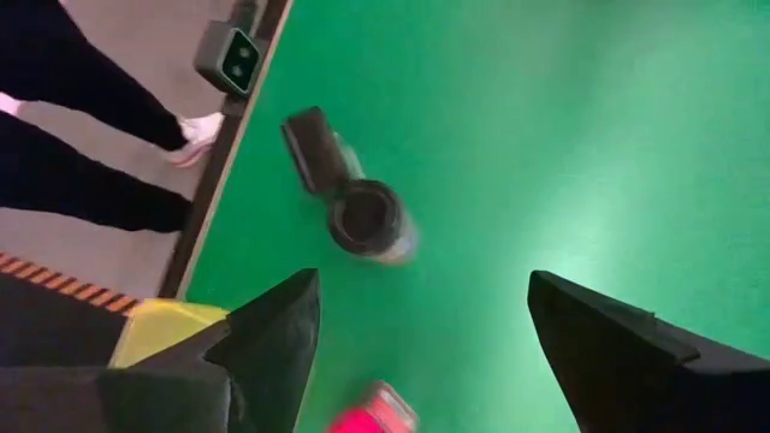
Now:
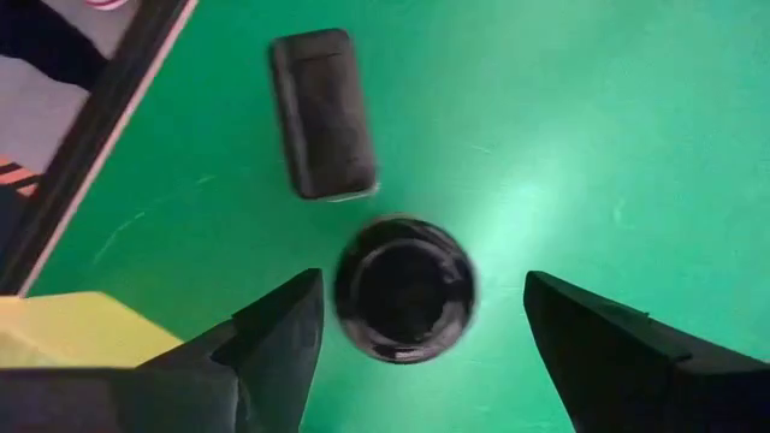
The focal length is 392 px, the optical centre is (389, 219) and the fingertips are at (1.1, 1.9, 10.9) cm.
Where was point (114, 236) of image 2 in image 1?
[218, 279]
